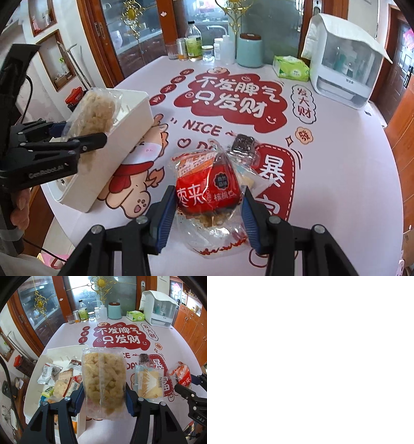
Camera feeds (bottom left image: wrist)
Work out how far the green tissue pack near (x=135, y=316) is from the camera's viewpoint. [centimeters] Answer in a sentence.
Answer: The depth of the green tissue pack near (x=135, y=316) is 49.0 cm.
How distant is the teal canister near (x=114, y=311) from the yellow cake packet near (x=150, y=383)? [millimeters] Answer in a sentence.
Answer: The straight-line distance between the yellow cake packet near (x=150, y=383) and the teal canister near (x=114, y=311) is 538 mm.
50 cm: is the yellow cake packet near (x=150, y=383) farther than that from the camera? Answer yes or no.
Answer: no
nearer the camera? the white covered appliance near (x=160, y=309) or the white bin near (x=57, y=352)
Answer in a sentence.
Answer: In the depth comparison of the white covered appliance near (x=160, y=309) and the white bin near (x=57, y=352), the closer one is the white bin.
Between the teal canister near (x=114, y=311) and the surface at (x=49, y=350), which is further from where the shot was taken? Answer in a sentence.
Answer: For the surface at (x=49, y=350) versus the teal canister near (x=114, y=311), the deeper object is the teal canister near (x=114, y=311).
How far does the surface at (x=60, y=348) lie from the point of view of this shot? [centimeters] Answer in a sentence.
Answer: The camera is separated from the surface at (x=60, y=348) by 29.4 cm.
